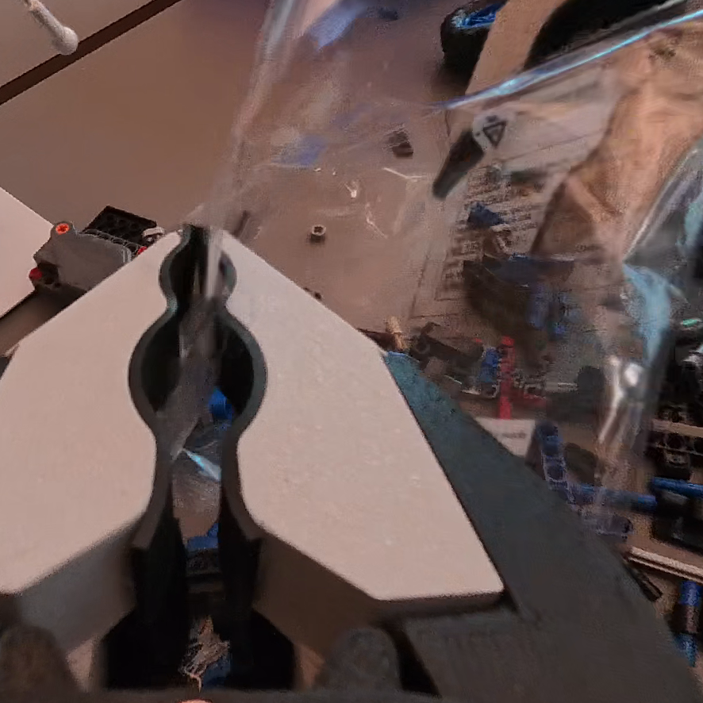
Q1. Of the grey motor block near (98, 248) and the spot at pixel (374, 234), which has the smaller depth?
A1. the spot at pixel (374, 234)

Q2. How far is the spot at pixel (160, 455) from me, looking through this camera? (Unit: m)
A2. 0.077 m

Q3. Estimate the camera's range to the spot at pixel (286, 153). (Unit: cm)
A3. 27.2 cm

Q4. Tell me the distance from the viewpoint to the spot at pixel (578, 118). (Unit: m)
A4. 0.174 m

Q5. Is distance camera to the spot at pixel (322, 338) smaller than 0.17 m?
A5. yes

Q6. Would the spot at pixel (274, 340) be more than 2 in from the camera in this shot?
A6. yes

